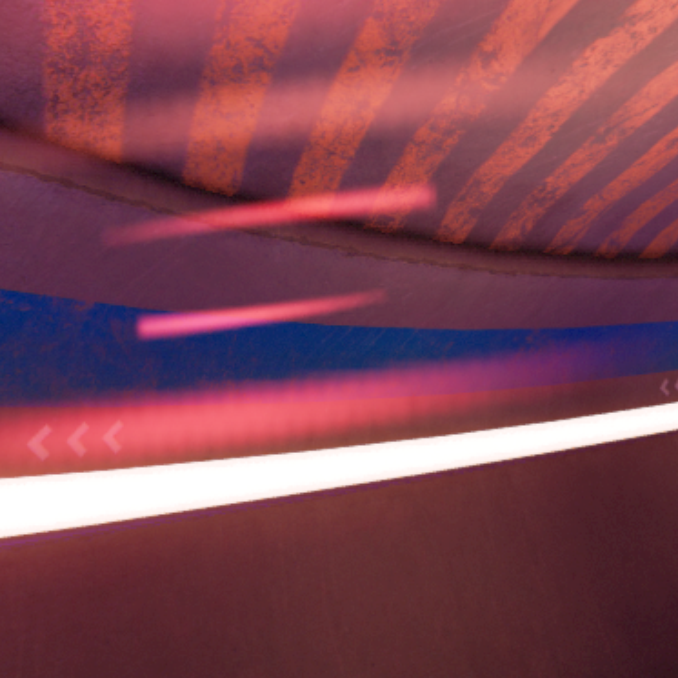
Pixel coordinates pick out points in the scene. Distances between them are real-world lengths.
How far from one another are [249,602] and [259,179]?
21.4ft

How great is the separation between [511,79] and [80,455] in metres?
7.72

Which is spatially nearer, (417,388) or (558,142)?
(558,142)

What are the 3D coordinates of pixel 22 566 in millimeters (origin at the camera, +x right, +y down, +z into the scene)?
(-3992, 2818, 7225)

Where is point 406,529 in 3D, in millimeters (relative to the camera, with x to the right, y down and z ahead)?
(1217, 3645, 12206)

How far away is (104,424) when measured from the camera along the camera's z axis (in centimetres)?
812

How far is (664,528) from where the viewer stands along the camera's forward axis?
53.6ft

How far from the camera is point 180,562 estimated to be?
8.88m

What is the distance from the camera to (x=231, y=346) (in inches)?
368

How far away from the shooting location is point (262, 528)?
33.0 feet

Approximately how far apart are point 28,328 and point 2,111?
273 cm

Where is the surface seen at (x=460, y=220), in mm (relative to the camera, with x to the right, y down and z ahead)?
(2154, -2206, 10755)

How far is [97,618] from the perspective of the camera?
781 cm

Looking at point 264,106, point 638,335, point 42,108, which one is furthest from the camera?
point 638,335

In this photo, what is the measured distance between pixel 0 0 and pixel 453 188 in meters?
7.21

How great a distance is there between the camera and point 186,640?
28.2 feet

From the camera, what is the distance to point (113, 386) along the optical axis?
8.14m

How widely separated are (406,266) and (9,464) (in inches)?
268

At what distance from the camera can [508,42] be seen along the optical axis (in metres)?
7.02

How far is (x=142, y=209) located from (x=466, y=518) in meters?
9.85

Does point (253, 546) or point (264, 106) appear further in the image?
point (253, 546)

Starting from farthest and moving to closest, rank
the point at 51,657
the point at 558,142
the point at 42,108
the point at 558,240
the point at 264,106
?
the point at 558,240
the point at 558,142
the point at 51,657
the point at 264,106
the point at 42,108

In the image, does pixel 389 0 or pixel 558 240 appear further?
pixel 558 240
